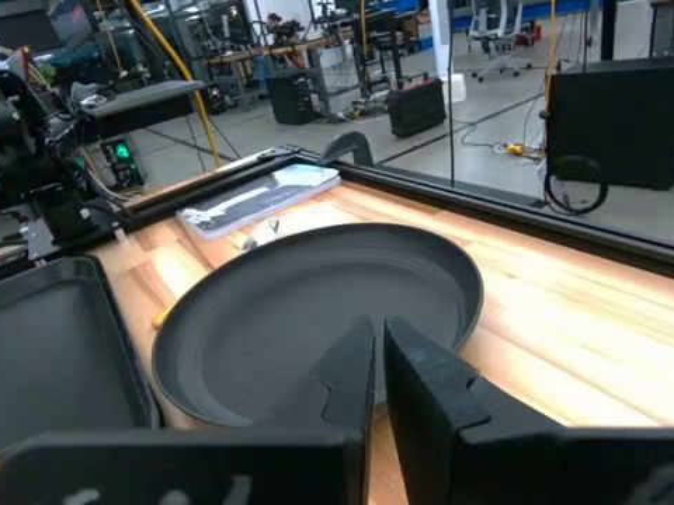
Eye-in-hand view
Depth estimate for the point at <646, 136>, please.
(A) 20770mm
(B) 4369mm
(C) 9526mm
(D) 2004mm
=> D
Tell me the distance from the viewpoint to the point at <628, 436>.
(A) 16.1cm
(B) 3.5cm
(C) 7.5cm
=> B
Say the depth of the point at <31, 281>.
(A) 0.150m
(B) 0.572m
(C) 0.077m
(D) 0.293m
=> B
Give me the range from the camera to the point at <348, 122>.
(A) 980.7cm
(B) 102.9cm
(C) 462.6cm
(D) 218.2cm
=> C
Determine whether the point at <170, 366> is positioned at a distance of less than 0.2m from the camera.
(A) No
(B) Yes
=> A
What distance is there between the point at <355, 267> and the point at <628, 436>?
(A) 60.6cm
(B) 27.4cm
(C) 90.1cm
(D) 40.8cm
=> D
